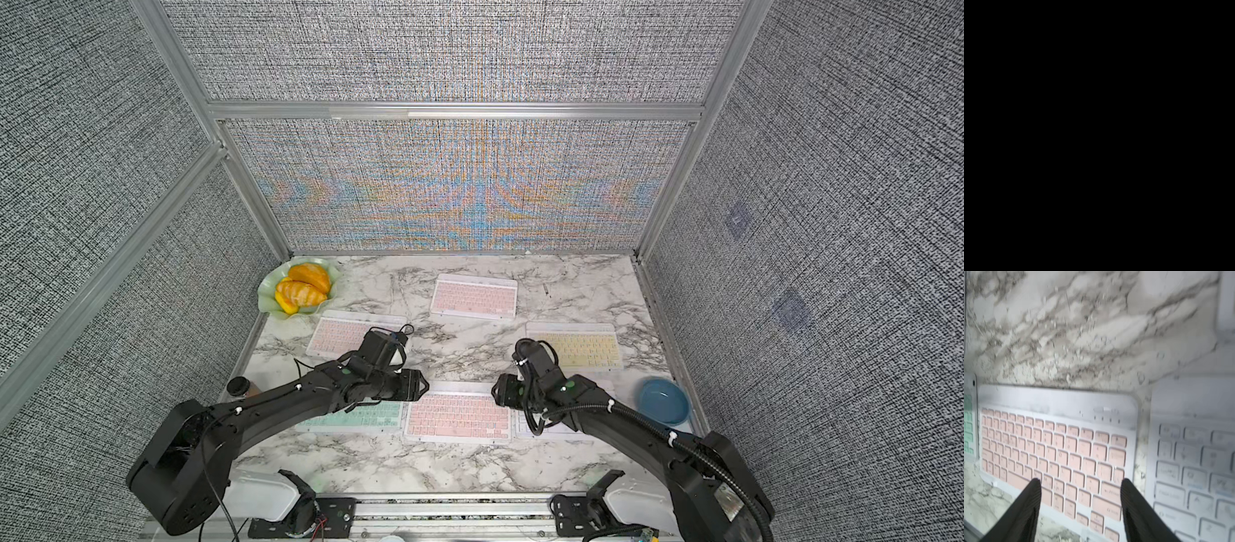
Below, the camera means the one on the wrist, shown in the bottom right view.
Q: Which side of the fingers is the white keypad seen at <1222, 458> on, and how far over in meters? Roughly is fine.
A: Right: 0.10 metres.
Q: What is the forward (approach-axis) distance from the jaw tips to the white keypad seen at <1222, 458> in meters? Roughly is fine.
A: 0.02 metres.
